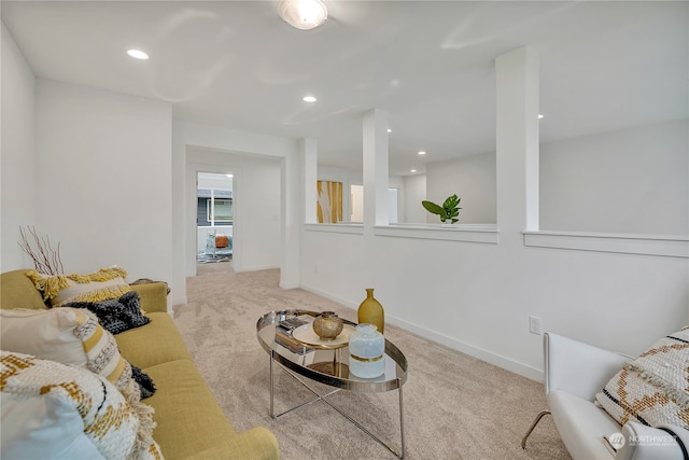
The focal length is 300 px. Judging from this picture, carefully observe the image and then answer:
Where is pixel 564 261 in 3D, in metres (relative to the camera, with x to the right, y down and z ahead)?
(1.46, 0.21, 2.00)

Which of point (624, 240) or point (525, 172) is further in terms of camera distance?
point (525, 172)

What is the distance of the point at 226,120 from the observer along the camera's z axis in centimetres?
388

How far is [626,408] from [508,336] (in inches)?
48.2

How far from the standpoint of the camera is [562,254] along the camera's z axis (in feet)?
6.57

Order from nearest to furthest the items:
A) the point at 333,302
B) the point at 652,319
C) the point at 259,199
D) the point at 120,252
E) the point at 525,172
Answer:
the point at 652,319, the point at 525,172, the point at 120,252, the point at 333,302, the point at 259,199

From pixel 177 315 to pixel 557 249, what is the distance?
12.4 feet

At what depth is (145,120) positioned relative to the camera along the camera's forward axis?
10.5ft

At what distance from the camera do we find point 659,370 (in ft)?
3.55

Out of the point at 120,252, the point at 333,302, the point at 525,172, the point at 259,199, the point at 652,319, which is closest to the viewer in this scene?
the point at 652,319

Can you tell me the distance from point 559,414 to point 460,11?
7.13ft

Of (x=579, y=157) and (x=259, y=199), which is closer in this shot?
(x=579, y=157)

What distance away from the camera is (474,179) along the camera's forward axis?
618 cm

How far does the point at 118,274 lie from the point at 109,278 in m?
0.17

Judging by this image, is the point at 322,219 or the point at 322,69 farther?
the point at 322,219

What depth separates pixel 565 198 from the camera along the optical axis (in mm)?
4855

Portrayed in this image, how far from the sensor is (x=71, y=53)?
232 centimetres

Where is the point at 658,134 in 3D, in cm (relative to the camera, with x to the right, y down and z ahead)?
(418, -128, 400)

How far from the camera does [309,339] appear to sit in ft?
5.58

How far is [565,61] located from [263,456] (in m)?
3.30

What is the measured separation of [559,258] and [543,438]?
3.58ft

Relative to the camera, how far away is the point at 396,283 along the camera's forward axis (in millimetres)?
3215

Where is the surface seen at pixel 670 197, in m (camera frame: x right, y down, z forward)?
(4.22, -0.42, 3.90)
